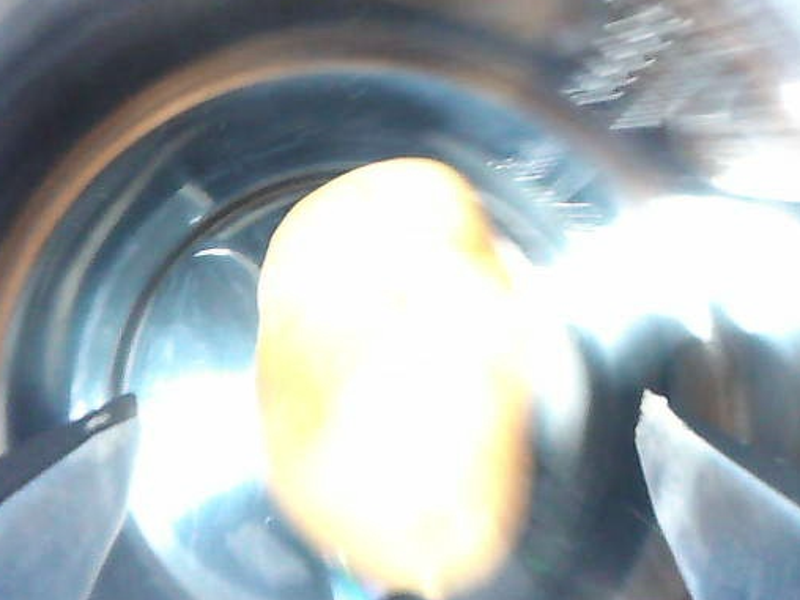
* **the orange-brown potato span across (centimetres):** 5.7
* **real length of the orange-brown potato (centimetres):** 8.7
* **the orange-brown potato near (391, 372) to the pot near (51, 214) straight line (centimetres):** 10.1
